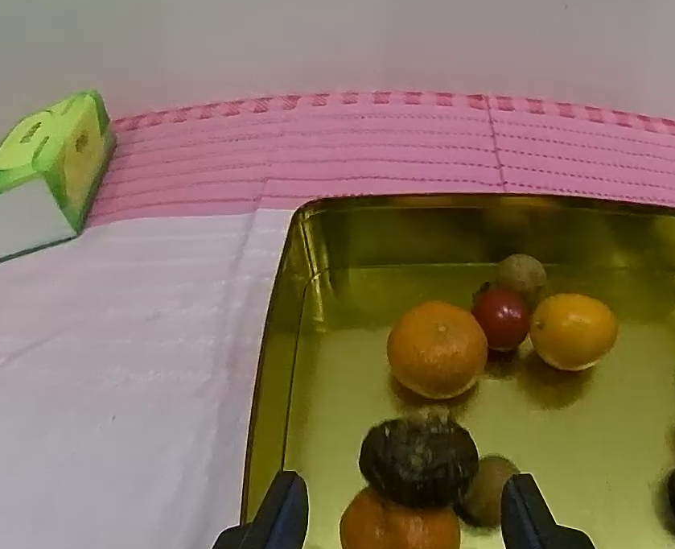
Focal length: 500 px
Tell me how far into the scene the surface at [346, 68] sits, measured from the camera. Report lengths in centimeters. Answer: 39.6 centimeters
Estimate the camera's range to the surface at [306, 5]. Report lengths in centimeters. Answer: 36.3 centimeters
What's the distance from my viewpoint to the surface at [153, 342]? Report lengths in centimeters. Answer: 25.0 centimeters
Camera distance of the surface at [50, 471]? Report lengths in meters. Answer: 0.203 meters
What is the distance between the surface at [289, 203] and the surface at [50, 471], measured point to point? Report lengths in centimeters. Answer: 21.0 centimeters
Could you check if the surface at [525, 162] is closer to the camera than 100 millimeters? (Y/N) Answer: N
